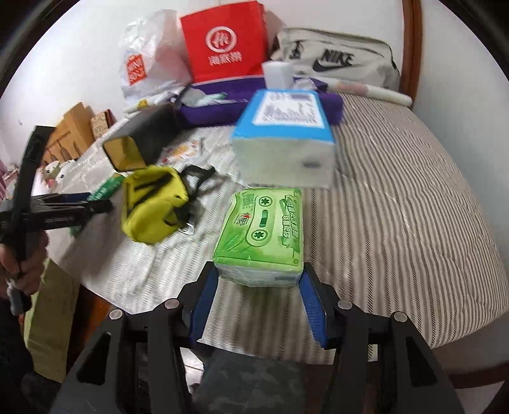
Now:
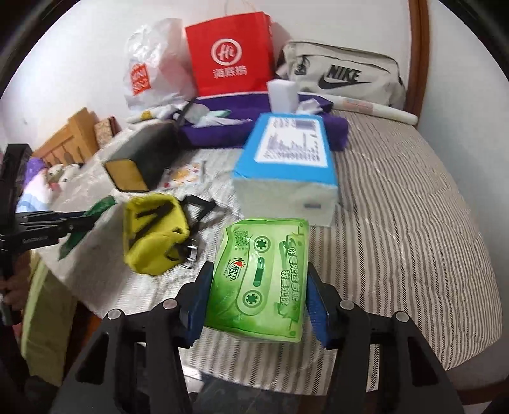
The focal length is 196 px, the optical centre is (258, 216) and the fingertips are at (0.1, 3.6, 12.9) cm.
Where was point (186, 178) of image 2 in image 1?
[184, 153]
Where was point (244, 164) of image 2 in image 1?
[242, 127]
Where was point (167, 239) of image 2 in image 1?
[165, 203]
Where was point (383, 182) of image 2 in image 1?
[380, 153]
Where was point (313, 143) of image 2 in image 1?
[309, 110]
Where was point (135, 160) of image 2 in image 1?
[134, 137]
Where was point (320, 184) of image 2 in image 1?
[318, 141]
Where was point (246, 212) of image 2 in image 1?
[246, 176]
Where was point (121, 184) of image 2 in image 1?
[120, 164]
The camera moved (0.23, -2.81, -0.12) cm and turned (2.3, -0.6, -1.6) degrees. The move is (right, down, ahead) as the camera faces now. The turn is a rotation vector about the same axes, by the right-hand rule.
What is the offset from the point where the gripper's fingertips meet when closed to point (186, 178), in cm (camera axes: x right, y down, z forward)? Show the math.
Same point in image 1: (184, 153)
Lens distortion: too large to triangulate
Estimated depth ≈ 25.9 cm
Right of the camera ≈ -10.1 cm
Down from the camera ≈ -5.4 cm
Offset = (right, down, depth) - fingertips = (-10.1, -5.4, 25.9) - (0.1, 3.6, 12.9) = (-10.2, -9.0, 13.0) cm
Is that point where the fingertips would close? no
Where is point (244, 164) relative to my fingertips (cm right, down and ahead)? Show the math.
Same point in image 1: (242, 127)
Lens distortion: too large to triangulate
Estimated depth ≈ 16.8 cm
Right of the camera = (x - centre x) * depth / focal length = (244 - 258) * 16.8 / 196 = -1.2 cm
Down from the camera = (y - centre y) * depth / focal length = (164 - 216) * 16.8 / 196 = -4.5 cm
Offset = (right, down, depth) - fingertips = (-1.2, -4.5, 16.8) - (0.1, 3.6, 12.9) = (-1.3, -8.1, 3.9) cm
Is that point where the fingertips would close? no
